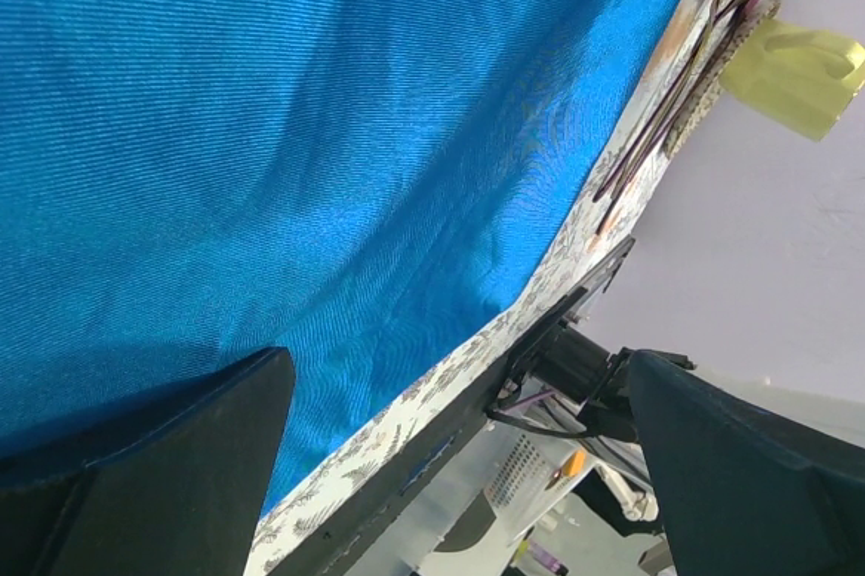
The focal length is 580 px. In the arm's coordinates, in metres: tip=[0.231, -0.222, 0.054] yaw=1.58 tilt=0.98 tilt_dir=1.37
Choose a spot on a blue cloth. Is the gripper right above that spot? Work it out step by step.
Blue cloth: at (317, 142)
Going straight down, the gripper lands at: (347, 291)
Gap right in the picture ~ 0.004 m
Gap up in the picture ~ 0.054 m
Picture right, in the arm's axes = (cos(yaw), sin(yaw)) = (cos(1.58), sin(1.58)) = (-0.009, 1.000)
Picture up, in the arm's axes = (-sin(yaw), cos(yaw)) = (-1.000, -0.009)
Move = gap right * picture right + gap up * picture up = 0.004 * (-0.009, 1.000) + 0.054 * (-1.000, -0.009) = (-0.054, 0.004) m
Goal = tip + move = (0.231, -0.222) + (-0.054, 0.004) = (0.177, -0.218) m
Distance to move = sqrt((-0.054)**2 + 0.004**2) = 0.054 m
Lined up (within 0.02 m)? 0.054 >= 0.02, so no
